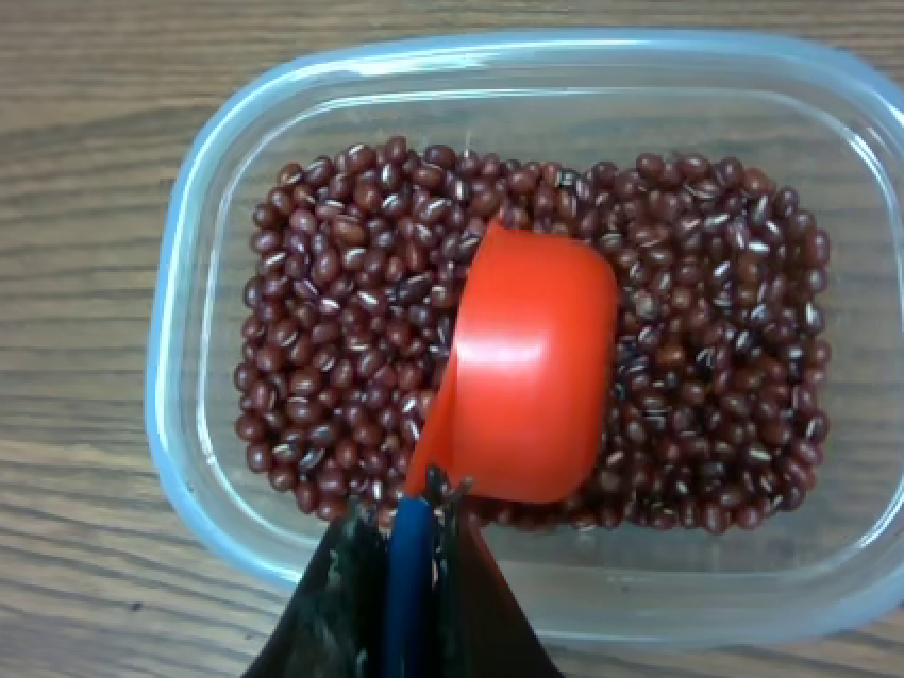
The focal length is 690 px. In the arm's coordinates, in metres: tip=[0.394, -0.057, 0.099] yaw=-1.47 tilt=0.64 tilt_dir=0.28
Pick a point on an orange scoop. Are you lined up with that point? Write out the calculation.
Orange scoop: pixel (513, 419)
Where the gripper would land if lowered vertically: (477, 497)
Offset right in the image ~ 0.012 m
Offset up in the image ~ 0.020 m
Image right, in the arm's axes = (cos(yaw), sin(yaw)) = (cos(-1.47), sin(-1.47)) = (0.101, -0.995)
Image up, in the arm's axes = (-sin(yaw), cos(yaw)) = (0.995, 0.101)
Move = offset right * image right + offset up * image up = 0.012 * (0.101, -0.995) + 0.020 * (0.995, 0.101) = (0.021, -0.010) m
Goal = tip + move = (0.394, -0.057) + (0.021, -0.010) = (0.415, -0.067) m
Length of the move = sqrt(0.021**2 + (-0.010)**2) = 0.023 m
Lined up (within 0.02 m)? 0.023 >= 0.02, so no
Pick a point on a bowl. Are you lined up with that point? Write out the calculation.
Bowl: pixel (575, 96)
Where the gripper would land if lowered vertically: (477, 497)
Offset right in the image ~ 0.027 m
Offset up in the image ~ 0.090 m
Image right, in the arm's axes = (cos(yaw), sin(yaw)) = (cos(-1.47), sin(-1.47)) = (0.101, -0.995)
Image up, in the arm's axes = (-sin(yaw), cos(yaw)) = (0.995, 0.101)
Move = offset right * image right + offset up * image up = 0.027 * (0.101, -0.995) + 0.090 * (0.995, 0.101) = (0.092, -0.018) m
Goal = tip + move = (0.394, -0.057) + (0.092, -0.018) = (0.486, -0.075) m
Length of the move = sqrt(0.092**2 + (-0.018)**2) = 0.094 m
Lined up (within 0.02 m)? 0.094 >= 0.02, so no
